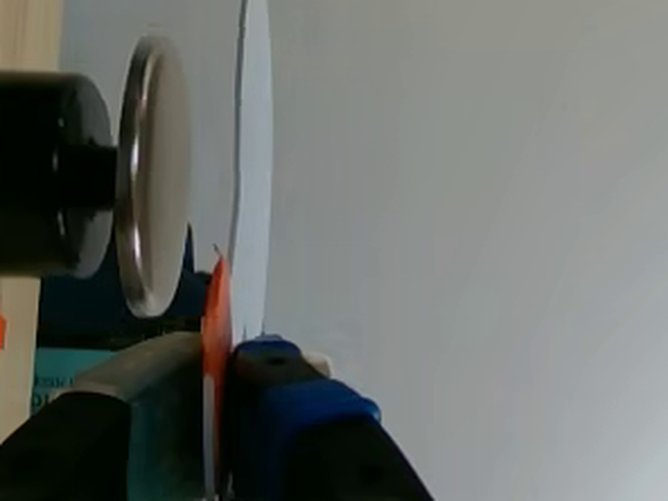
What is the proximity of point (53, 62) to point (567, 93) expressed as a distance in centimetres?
65.5

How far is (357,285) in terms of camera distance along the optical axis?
3.820 feet

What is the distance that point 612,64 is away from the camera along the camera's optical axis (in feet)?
3.479

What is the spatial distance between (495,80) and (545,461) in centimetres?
58.2

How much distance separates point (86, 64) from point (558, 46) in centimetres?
54.0

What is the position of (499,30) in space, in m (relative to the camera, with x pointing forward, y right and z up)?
(1.041, 0.188, 0.248)

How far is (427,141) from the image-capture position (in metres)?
1.088

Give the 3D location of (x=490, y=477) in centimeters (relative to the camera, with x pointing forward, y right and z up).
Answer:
(132.2, 23.8, -34.5)

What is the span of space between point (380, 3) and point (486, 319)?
431mm

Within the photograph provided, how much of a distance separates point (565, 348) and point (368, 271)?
29.6cm

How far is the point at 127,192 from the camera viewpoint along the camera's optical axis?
0.144 m

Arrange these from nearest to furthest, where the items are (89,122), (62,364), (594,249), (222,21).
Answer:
(89,122), (62,364), (222,21), (594,249)

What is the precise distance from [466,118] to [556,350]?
0.355m

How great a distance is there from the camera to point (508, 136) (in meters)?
1.089

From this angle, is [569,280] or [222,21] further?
[569,280]

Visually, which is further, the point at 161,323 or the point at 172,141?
the point at 161,323

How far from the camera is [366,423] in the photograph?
101 mm

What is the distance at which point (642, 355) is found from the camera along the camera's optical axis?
1219 mm

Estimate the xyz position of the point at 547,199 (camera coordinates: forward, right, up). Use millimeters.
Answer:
(1122, 265, 61)

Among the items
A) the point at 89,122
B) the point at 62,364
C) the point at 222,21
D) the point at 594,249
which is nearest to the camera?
the point at 89,122

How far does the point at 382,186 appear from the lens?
1108 mm

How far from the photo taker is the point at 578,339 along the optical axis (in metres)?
1.207
